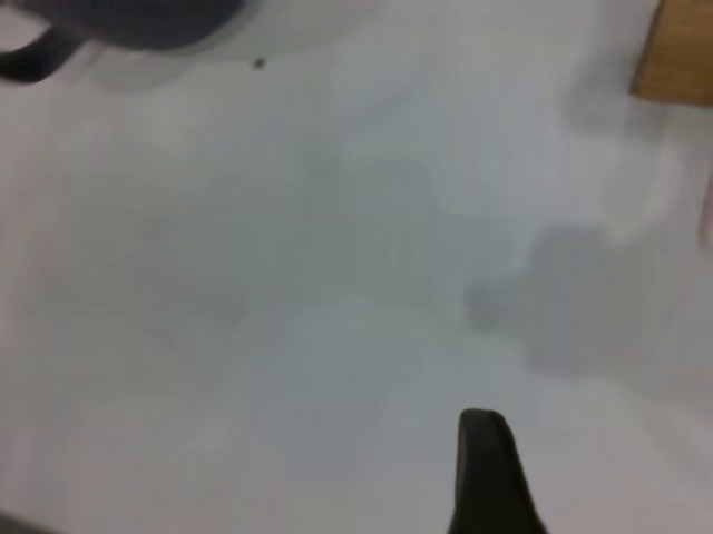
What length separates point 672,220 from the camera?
249 millimetres

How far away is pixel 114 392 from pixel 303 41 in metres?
0.188

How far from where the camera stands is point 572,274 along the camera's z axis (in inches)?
10.32

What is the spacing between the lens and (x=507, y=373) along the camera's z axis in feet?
0.903

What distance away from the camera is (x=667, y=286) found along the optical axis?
25.3 centimetres

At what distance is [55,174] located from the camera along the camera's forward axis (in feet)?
1.045

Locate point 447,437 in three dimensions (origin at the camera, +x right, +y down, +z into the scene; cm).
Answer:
(4.1, 7.0, 28.7)

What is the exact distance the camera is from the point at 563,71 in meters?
0.252

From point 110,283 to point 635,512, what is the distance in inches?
9.76

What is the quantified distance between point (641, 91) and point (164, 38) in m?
0.190

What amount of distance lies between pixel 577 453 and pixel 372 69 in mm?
174

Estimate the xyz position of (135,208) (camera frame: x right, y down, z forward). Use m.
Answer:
(-0.098, -0.029, 0.311)

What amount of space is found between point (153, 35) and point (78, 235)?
100 mm

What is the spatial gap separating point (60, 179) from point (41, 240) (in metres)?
0.032

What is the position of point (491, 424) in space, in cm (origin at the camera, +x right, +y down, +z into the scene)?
(2.4, 2.6, 11.5)

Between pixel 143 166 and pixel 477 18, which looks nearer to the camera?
pixel 477 18

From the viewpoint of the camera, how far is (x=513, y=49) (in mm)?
255

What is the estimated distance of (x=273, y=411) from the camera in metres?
0.308

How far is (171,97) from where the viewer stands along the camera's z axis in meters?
0.297
